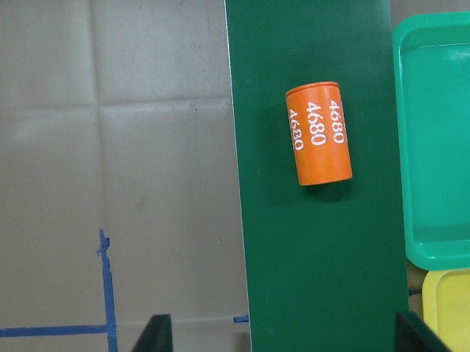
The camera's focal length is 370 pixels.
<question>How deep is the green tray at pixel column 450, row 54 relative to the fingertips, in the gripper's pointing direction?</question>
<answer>About 25.6 centimeters.</answer>
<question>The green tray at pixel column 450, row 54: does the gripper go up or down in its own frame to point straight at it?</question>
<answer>Up.</answer>
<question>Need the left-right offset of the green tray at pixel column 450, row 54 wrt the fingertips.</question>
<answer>Right 20.2 centimeters.</answer>
